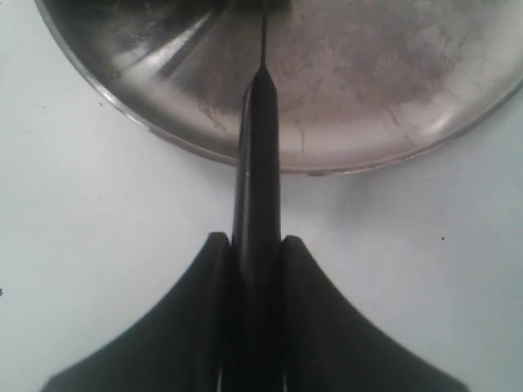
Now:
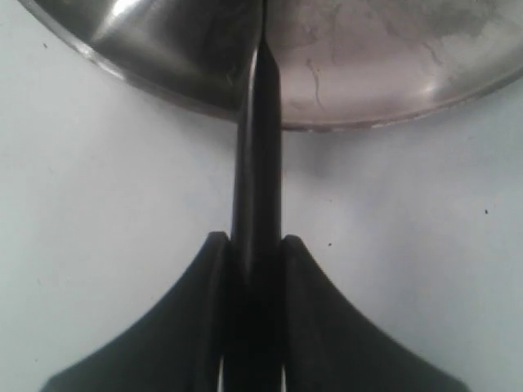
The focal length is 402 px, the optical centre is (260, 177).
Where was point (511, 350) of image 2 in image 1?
[474, 362]
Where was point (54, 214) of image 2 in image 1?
[103, 238]
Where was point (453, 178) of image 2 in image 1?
[424, 216]
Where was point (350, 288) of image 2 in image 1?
hidden
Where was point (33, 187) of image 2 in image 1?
[88, 216]
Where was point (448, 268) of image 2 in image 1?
[421, 290]
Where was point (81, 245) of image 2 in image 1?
[123, 264]
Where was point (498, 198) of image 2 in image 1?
[461, 234]
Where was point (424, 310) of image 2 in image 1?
[401, 325]
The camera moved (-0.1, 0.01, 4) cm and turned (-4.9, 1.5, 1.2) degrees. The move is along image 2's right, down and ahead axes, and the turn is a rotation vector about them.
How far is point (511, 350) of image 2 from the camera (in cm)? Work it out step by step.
In image 1: (474, 362)
Lens distortion: small
Corrected for the turn = (474, 362) rotated by (4.9, -1.5, -1.2) degrees = (457, 316)
Disparity in x = 457 - 511 = -54 px
Pixels from centre = 457 - 260 = 197 px
Depth = (focal length * move right - pixels from centre * move ahead) / disparity = (402 * (-0.1) - 197 * 4) / (-54) = (-40.2 - 788) / (-54) = -828.2 / (-54) = 15.3 cm
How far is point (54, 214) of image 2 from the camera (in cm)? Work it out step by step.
In image 1: (103, 238)
Lens distortion: small
Corrected for the turn = (103, 238) rotated by (4.9, -1.5, -1.2) degrees = (93, 207)
Disparity in x = 93 - 54 = 39 px
Pixels from centre = 93 - 260 = -167 px
Depth = (focal length * move right - pixels from centre * move ahead) / disparity = (402 * (-0.1) - (-167) * 4) / 39 = (-40.2 - (-668)) / 39 = 627.8 / 39 = 16.1 cm
